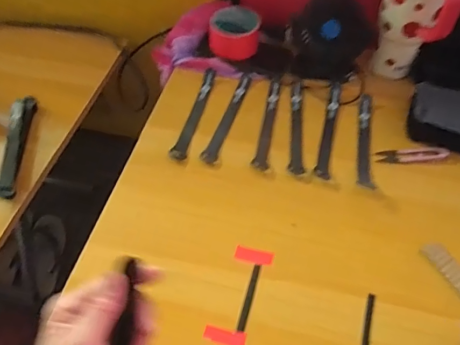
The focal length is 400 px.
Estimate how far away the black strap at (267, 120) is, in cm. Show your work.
Edges: (273, 78), (259, 171)
True size ≈ 14.9 cm
Size in pixels = √((273 − 259)² + (171 − 78)²) = 94 px
Depth = focal length × true size / size in pixels = 400 × 14.9 / 94 = 63.4 cm
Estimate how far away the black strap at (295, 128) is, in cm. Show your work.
Edges: (294, 81), (296, 176)
True size ≈ 15.0 cm
Size in pixels = √((296 − 294)² + (176 − 81)²) = 95 px
Depth = focal length × true size / size in pixels = 400 × 15.0 / 95 = 63.2 cm
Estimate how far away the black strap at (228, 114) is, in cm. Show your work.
Edges: (252, 75), (205, 164)
True size ≈ 16.2 cm
Size in pixels = √((252 − 205)² + (164 − 75)²) = 101 px
Depth = focal length × true size / size in pixels = 400 × 16.2 / 101 = 64.2 cm
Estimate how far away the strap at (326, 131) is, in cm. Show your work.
Edges: (334, 82), (321, 179)
True size ≈ 15.3 cm
Size in pixels = √((334 − 321)² + (179 − 82)²) = 98 px
Depth = focal length × true size / size in pixels = 400 × 15.3 / 98 = 62.4 cm
